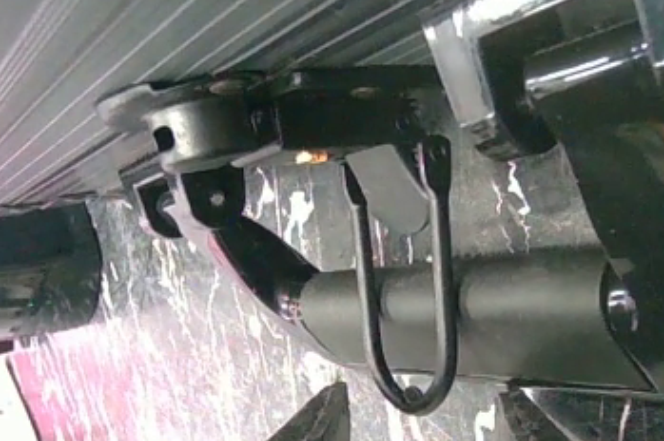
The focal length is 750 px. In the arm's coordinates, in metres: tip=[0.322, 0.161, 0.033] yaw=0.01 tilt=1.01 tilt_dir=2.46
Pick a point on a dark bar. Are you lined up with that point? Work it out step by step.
Dark bar: at (465, 320)
Where the gripper would land, going straight down: (419, 405)
Offset right in the picture ≈ 0.015 m
Offset up in the picture ≈ 0.023 m
Picture right, in the arm's axes = (cos(yaw), sin(yaw)) = (cos(0.01), sin(0.01)) = (1.000, 0.010)
Picture up, in the arm's axes = (-sin(yaw), cos(yaw)) = (-0.010, 1.000)
Move = offset right × picture right + offset up × picture up = 0.015 × (1.000, 0.010) + 0.023 × (-0.010, 1.000) = (0.015, 0.023) m
Goal = tip + move = (0.322, 0.161) + (0.015, 0.023) = (0.337, 0.184) m
Length of the move = √(0.015² + 0.023²) = 0.027 m
Lined up (within 0.02 m)? 0.027 ≥ 0.02, so no
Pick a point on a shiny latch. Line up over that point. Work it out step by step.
Shiny latch: at (655, 14)
Where the gripper would land, going straight down: (419, 405)
Offset right in the picture ≈ 0.065 m
Offset up in the picture ≈ 0.068 m
Picture right, in the arm's axes = (cos(yaw), sin(yaw)) = (cos(0.01), sin(0.01)) = (1.000, 0.010)
Picture up, in the arm's axes = (-sin(yaw), cos(yaw)) = (-0.010, 1.000)
Move = offset right × picture right + offset up × picture up = 0.065 × (1.000, 0.010) + 0.068 × (-0.010, 1.000) = (0.064, 0.069) m
Goal = tip + move = (0.322, 0.161) + (0.064, 0.069) = (0.386, 0.230) m
Length of the move = √(0.064² + 0.069²) = 0.094 m
Already lined up (within 0.02 m)? 0.094 ≥ 0.02, so no
